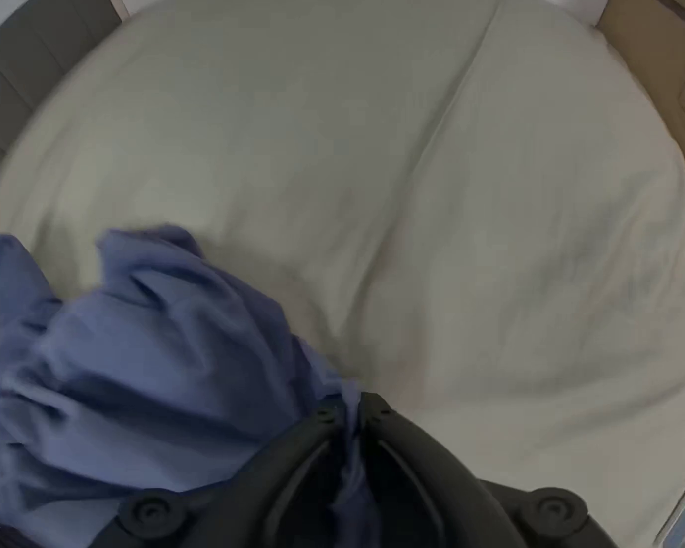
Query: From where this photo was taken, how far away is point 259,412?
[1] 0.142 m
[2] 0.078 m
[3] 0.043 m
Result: 1
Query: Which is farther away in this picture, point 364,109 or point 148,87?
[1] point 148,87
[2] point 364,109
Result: 1
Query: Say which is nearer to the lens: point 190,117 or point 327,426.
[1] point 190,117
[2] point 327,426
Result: 2
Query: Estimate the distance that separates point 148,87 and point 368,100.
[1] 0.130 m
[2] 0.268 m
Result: 2
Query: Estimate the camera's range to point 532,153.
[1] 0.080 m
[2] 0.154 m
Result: 2
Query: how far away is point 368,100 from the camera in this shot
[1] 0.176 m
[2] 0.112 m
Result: 1
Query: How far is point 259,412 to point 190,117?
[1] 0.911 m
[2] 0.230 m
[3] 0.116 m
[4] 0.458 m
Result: 2
